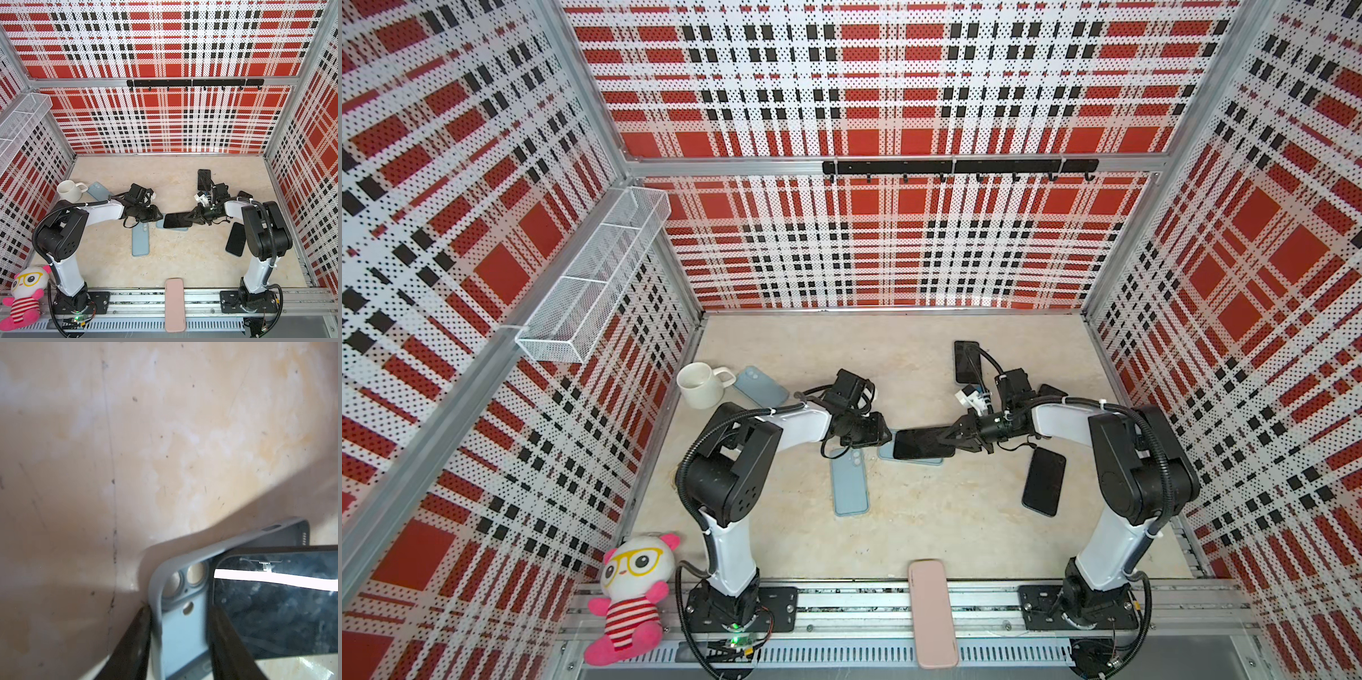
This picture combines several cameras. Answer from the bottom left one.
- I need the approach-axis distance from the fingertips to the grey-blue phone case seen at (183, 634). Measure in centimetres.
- 0.6cm.
